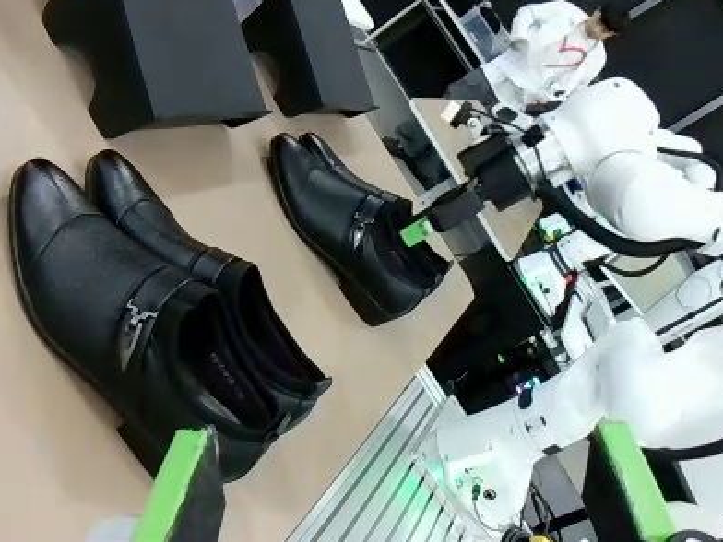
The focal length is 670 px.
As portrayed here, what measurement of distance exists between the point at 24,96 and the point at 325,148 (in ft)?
1.456

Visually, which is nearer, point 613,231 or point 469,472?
point 613,231

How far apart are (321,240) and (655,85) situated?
12.710 feet

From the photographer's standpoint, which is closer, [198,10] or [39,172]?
[39,172]

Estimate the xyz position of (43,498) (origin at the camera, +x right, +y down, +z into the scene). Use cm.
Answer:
(-19.8, 14.0, 36.6)

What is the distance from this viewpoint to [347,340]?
76.7 centimetres

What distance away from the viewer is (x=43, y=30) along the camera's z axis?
0.576 meters

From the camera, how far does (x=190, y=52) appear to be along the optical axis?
2.082ft

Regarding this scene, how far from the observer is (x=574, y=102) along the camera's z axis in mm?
766

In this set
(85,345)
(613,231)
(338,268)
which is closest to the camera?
(85,345)

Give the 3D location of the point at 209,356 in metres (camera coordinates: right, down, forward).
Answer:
(-0.106, 0.059, 0.454)

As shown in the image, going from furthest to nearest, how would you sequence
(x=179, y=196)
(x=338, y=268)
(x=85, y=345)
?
1. (x=338, y=268)
2. (x=179, y=196)
3. (x=85, y=345)

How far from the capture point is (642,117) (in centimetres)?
73.4

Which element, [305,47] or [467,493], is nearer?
[305,47]

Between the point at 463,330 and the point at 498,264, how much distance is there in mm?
260

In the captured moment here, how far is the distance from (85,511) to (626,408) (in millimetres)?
731

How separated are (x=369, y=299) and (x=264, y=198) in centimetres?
17.3

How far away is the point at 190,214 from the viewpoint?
0.641 metres

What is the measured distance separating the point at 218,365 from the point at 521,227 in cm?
200.1

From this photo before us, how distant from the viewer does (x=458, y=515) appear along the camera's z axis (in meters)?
1.010

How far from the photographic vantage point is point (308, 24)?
3.061ft

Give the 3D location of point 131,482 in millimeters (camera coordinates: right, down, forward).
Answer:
(-160, 145, 430)

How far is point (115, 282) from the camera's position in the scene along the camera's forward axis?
0.427 metres
